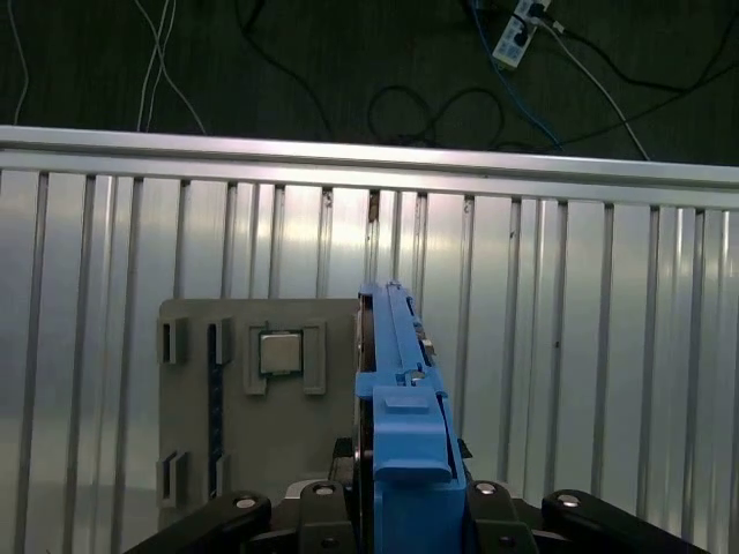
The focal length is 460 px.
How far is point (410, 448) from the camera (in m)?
0.109
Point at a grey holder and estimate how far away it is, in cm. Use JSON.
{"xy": [300, 439], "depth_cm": 37.2}
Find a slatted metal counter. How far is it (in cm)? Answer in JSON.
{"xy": [577, 346], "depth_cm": 38.6}
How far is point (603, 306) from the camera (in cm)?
39.0
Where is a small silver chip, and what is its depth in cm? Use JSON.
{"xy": [280, 352], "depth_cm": 36.5}
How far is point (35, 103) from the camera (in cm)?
124.8
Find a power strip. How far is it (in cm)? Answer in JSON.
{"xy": [510, 44], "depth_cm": 122.8}
